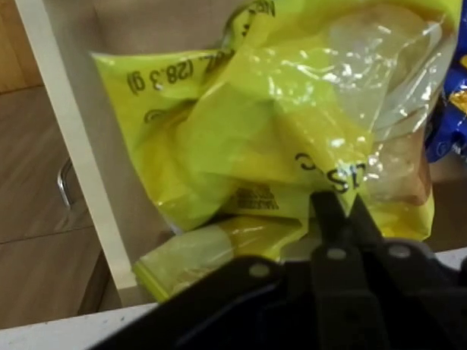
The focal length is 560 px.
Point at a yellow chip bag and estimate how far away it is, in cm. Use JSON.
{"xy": [266, 120], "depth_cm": 14.6}
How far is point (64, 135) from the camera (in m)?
0.295
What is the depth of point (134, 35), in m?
0.355
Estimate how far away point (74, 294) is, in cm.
38.4
